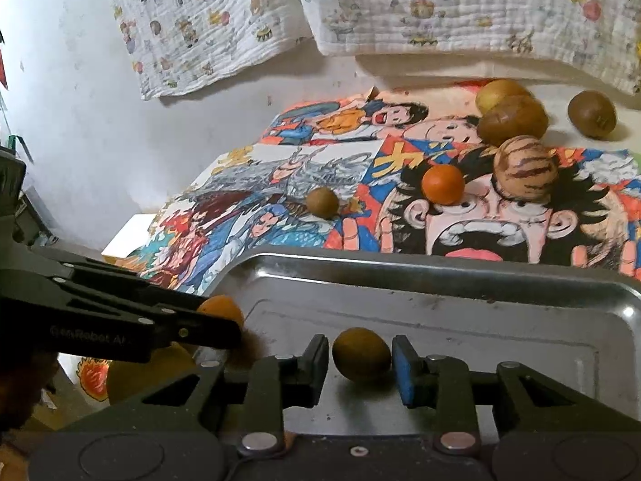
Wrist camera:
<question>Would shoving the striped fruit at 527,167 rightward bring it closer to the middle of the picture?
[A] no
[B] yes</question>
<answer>[A]</answer>
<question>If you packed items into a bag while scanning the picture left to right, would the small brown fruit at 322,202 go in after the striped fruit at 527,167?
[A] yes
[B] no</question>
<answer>[B]</answer>
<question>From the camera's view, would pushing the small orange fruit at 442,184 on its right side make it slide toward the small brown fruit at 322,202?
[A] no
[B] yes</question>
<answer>[B]</answer>
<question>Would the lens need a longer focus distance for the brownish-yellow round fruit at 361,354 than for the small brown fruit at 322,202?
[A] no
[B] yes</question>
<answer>[A]</answer>
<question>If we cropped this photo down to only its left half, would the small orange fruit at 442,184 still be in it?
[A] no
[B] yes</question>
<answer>[A]</answer>
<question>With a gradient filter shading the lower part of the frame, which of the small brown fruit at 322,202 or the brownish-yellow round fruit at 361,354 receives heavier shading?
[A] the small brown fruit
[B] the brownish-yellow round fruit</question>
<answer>[B]</answer>
